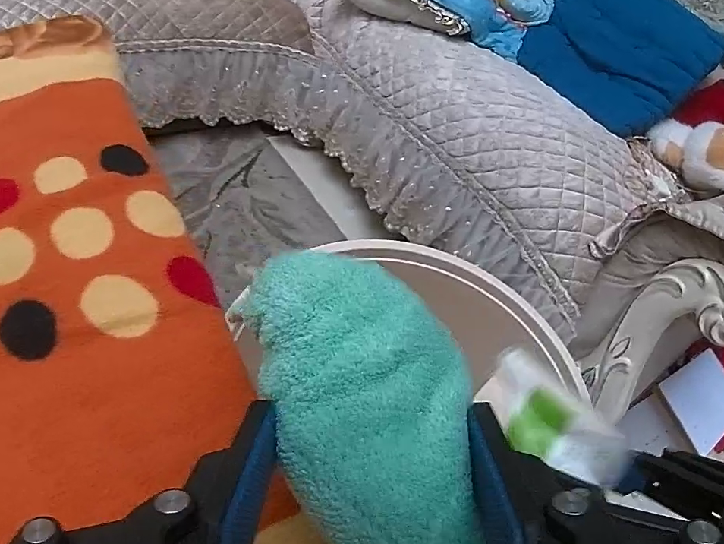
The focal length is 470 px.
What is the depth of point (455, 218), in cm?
75.7
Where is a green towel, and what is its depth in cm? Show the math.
Pixel: (369, 387)
Edge pixels: (294, 490), (466, 433)
Span in pixels = sqrt((466 - 294)^2 + (490 - 433)^2) = 181 px
Real span ≈ 4.2 cm
Distance from the camera = focal length * real span / span in pixels = 470 * 4.2 / 181 = 10.9 cm
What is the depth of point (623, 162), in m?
0.703
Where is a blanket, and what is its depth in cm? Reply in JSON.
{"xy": [618, 44], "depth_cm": 80.8}
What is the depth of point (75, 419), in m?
0.141
